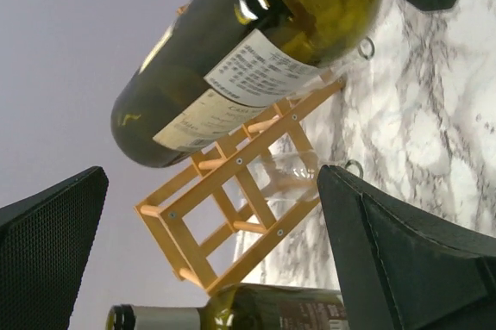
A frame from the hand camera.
Question: Hooking the marble and towing it rightward across the picture would take it which way, away from the centre or toward the centre?
Answer: away from the centre

Question: Working leftmost-first in the camera view, which should be grasped before the other, the bottle at x=279, y=15 or the marble?
Answer: the bottle

Question: Would the bottle at x=279, y=15 lead if the bottle at x=279, y=15 and the marble got reeled in toward the camera together?
Answer: yes

